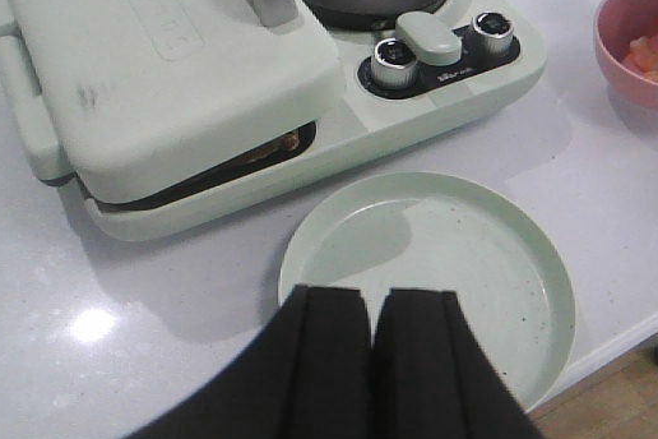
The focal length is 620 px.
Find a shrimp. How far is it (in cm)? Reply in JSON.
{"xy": [648, 59], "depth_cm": 54.9}
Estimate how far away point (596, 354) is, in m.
0.40
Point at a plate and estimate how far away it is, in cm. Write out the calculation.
Position in the image: (427, 231)
Edges: (310, 213), (574, 328)
Size in the image = √((574 − 310)² + (328 − 213)²) = 288 px
Real size ≈ 18.3 cm
Depth = focal length × real size ÷ size in the image = 620 × 18.3 ÷ 288 = 39.4 cm
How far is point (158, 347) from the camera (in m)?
0.38
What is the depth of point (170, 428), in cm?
7.2
